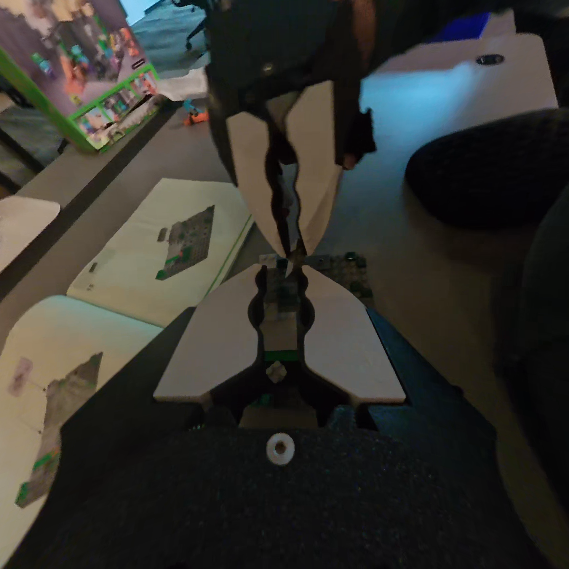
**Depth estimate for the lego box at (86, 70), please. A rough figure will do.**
The depth is 15 in.

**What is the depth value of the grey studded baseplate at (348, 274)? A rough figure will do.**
Estimated at 8 in.

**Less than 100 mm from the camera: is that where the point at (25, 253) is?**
no

